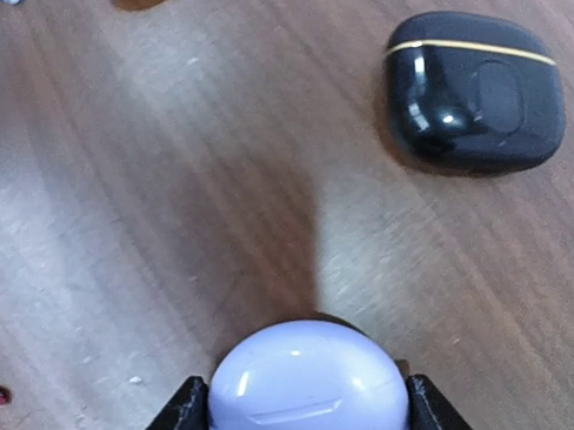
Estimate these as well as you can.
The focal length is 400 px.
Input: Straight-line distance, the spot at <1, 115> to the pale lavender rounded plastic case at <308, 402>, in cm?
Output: Just about 13.2 centimetres.
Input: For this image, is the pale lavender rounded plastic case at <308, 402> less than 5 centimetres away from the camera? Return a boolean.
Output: False
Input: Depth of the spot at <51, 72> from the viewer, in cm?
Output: I'd say 11.3 centimetres.
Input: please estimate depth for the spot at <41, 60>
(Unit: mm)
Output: Around 114 millimetres.
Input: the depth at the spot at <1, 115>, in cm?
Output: Maybe 11.2 centimetres.
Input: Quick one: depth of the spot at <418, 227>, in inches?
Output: About 4.2 inches.
